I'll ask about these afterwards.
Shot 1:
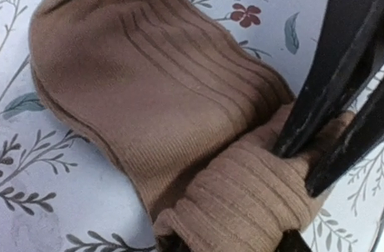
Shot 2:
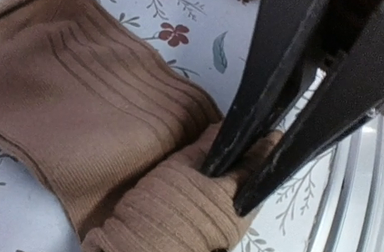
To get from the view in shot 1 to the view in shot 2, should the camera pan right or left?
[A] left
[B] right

B

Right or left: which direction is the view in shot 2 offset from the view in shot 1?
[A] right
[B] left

A

